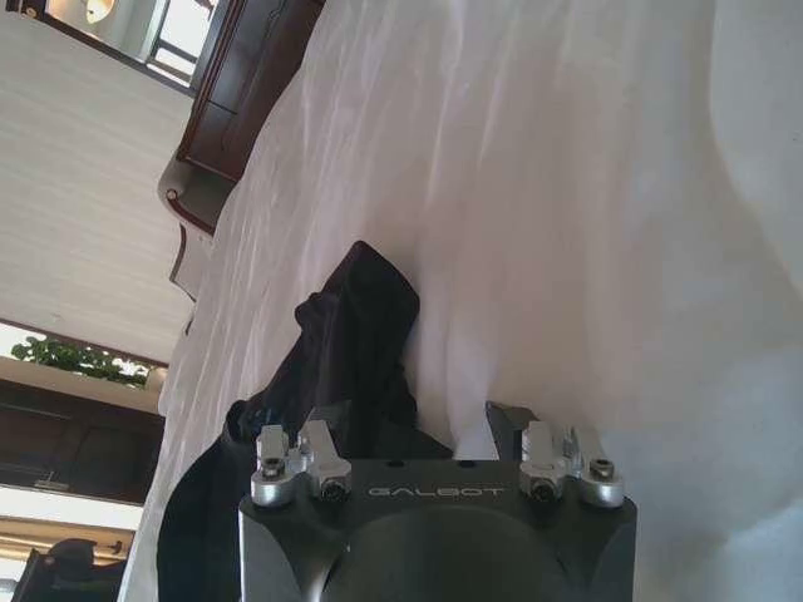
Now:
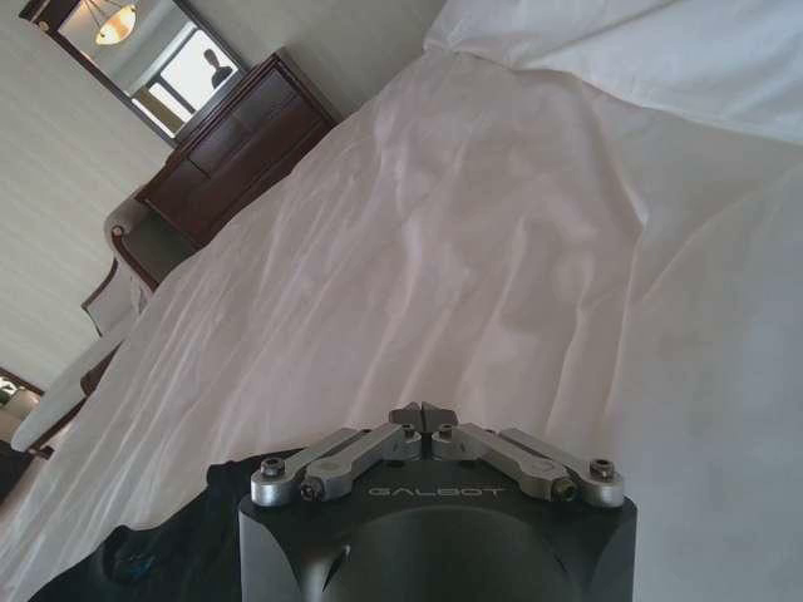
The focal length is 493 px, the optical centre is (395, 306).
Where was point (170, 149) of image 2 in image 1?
[190, 100]
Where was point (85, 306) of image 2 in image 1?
[173, 278]
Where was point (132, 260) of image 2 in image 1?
[195, 219]
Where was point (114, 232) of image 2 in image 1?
[169, 197]
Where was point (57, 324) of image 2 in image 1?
[156, 302]
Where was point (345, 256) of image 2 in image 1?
[378, 60]
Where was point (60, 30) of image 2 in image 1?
[50, 12]
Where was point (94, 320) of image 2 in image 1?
[184, 289]
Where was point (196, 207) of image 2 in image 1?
[234, 149]
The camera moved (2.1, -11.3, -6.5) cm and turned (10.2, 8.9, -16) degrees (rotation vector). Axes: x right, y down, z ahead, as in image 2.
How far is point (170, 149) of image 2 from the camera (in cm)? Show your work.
Match in image 1: (190, 100)
Lens distortion: small
Without the rotation = (190, 100) rotated by (-10.2, -8.9, 16) degrees = (167, 128)
Shift in y = 128 - 149 = -21 px
Pixels from centre = 128 - 306 = -178 px
Depth = (focal length * move down - pixels from centre * move ahead) / shift = (493 * (-11.3) - (-178) * (-6.5)) / (-21) = (-5570.9 - 1157) / (-21) = -6727.9 / (-21) = 320.4 cm
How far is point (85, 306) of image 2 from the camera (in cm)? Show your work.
Match in image 1: (173, 278)
Lens distortion: small
Without the rotation = (173, 278) rotated by (-10.2, -8.9, 16) degrees = (81, 290)
Shift in y = 290 - 306 = -16 px
Pixels from centre = 290 - 306 = -16 px
Depth = (focal length * move down - pixels from centre * move ahead) / shift = (493 * (-11.3) - (-16) * (-6.5)) / (-16) = (-5570.9 - 104) / (-16) = -5674.9 / (-16) = 354.7 cm
